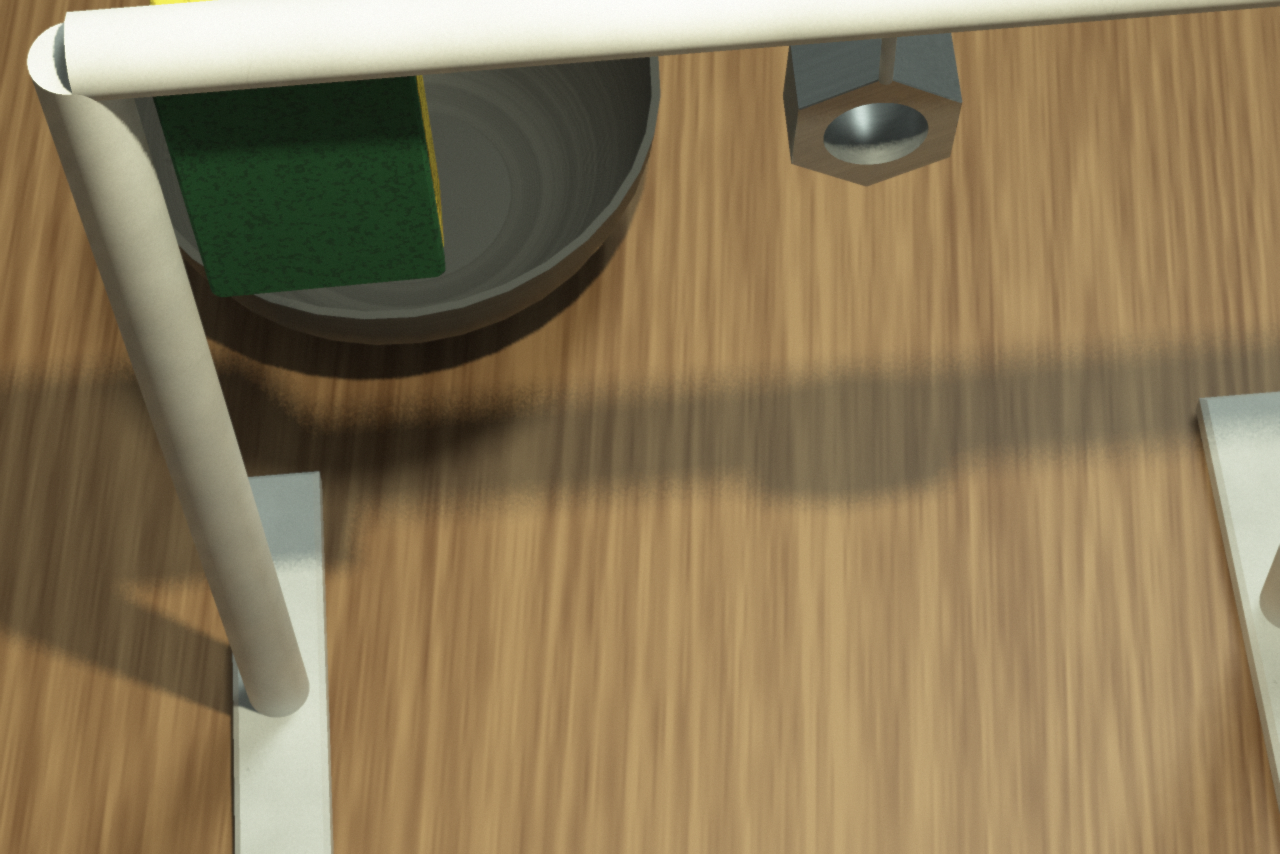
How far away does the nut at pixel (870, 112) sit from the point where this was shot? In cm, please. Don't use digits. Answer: Sixty-eight centimetres
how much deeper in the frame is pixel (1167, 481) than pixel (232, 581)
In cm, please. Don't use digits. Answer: Thirteen centimetres
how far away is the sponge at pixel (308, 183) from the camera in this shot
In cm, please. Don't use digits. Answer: Sixty-six centimetres
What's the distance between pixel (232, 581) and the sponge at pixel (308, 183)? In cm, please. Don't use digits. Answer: Nineteen centimetres
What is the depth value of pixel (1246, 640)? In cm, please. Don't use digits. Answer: Ninety-one centimetres
